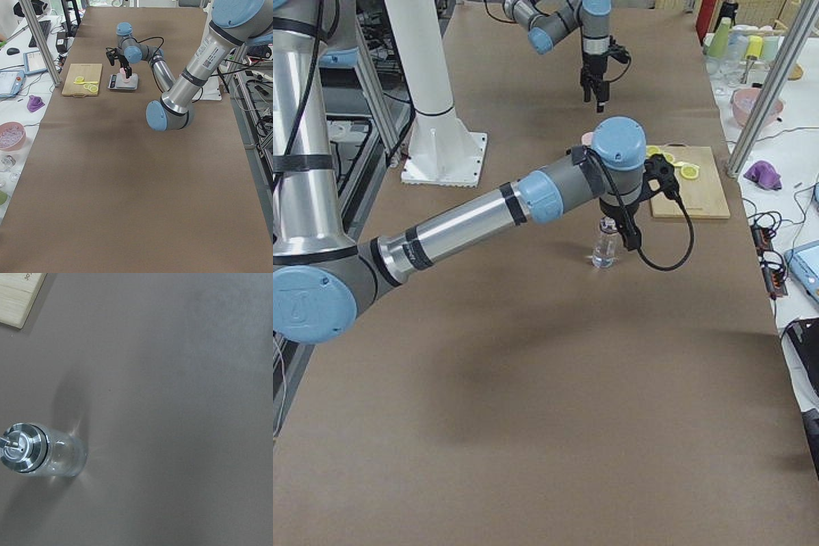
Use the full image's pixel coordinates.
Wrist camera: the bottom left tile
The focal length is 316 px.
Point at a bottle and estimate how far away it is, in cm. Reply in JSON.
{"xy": [42, 454], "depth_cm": 33.9}
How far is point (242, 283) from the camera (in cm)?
49.5
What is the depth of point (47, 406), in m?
0.520
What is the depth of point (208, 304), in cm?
50.0
